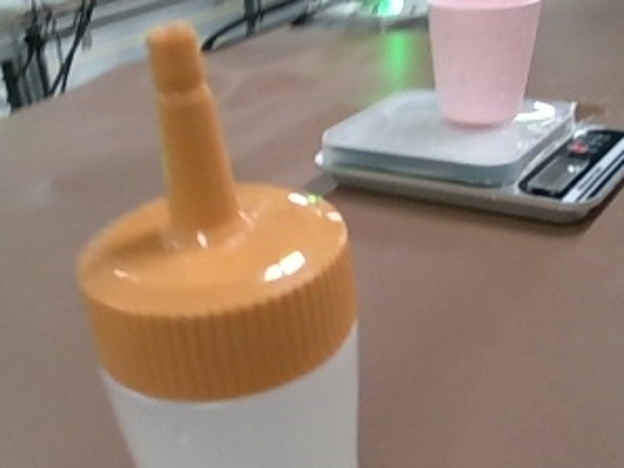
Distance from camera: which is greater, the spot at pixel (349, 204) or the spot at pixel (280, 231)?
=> spot at pixel (349, 204)
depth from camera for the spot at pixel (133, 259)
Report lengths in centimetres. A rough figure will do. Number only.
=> 15
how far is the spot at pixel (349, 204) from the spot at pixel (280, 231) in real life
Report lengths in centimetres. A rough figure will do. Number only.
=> 43
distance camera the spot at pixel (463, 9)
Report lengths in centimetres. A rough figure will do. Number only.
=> 55
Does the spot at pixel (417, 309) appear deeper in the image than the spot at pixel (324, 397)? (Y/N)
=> Y
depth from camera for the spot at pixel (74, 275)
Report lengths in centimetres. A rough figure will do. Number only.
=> 50
